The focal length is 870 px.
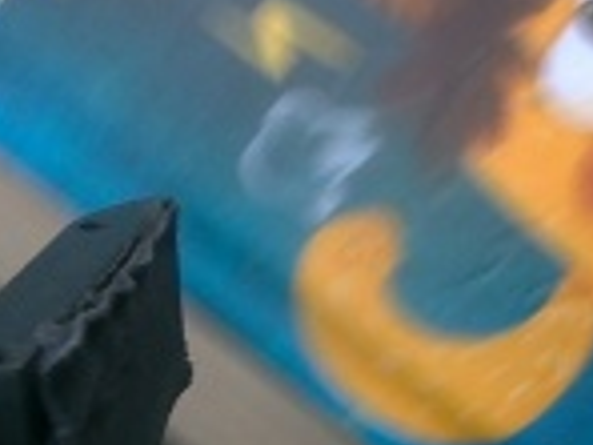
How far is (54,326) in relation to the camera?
0.07m

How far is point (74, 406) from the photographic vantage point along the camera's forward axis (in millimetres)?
73

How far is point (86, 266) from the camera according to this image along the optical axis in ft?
0.27

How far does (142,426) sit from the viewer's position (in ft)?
0.28

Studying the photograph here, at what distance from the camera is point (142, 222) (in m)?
0.09
